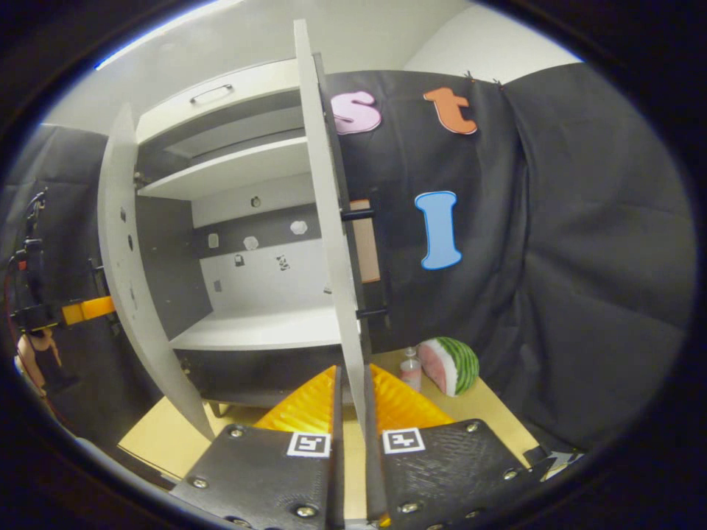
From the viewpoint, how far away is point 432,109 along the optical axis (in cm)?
63.7

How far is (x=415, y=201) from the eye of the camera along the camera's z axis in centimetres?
71.9

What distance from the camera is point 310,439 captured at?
61mm

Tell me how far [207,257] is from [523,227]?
107.1 cm

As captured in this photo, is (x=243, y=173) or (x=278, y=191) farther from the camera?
(x=278, y=191)

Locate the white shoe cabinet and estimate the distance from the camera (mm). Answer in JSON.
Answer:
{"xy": [264, 327], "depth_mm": 533}

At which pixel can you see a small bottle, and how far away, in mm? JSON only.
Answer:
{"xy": [413, 371], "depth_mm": 608}

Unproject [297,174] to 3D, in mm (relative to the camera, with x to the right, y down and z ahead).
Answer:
(-148, -275, 573)

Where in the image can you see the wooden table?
[183,434]

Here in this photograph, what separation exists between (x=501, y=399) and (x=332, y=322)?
1.126 metres

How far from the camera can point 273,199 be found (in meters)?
0.606

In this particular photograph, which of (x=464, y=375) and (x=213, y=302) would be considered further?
(x=213, y=302)

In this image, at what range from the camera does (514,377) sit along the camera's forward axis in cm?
82.1

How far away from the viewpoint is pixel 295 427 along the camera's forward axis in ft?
0.244

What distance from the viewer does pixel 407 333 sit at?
0.829 meters

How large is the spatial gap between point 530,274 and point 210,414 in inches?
50.19

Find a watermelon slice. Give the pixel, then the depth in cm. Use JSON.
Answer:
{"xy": [452, 364], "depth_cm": 58.1}

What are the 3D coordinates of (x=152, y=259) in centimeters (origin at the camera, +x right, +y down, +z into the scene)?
(-48.7, -2.0, 41.7)

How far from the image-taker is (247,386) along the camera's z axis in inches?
21.40

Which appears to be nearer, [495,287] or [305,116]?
[305,116]

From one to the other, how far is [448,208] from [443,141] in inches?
10.75
